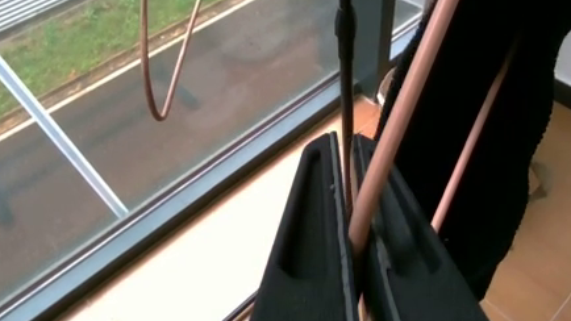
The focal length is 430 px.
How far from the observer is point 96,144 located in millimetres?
1130

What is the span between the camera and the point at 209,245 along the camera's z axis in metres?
1.352

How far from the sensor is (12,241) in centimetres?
112.8

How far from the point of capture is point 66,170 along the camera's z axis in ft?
3.646

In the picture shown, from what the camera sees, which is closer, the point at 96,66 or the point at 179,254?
the point at 96,66

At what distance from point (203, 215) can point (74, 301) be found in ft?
1.458

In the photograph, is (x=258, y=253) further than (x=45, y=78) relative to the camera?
Yes

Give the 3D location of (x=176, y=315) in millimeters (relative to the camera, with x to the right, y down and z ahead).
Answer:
(-305, 437, 1225)

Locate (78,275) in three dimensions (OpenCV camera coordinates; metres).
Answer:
(-0.600, 0.335, 1.278)

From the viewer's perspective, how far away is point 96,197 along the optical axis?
1231 millimetres

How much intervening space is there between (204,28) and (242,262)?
2.219 feet

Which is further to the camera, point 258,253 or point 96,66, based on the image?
point 258,253

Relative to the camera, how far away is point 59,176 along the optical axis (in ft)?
3.644

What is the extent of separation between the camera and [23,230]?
1.131m

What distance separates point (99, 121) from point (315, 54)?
2.468 feet

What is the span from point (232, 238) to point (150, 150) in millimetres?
363

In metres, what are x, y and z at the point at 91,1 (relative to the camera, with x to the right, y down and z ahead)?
(-0.391, -0.321, 0.899)

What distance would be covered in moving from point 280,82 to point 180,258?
659mm

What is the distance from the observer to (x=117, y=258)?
51.40 inches

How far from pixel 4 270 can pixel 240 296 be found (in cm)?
61.7

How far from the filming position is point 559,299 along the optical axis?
1117mm
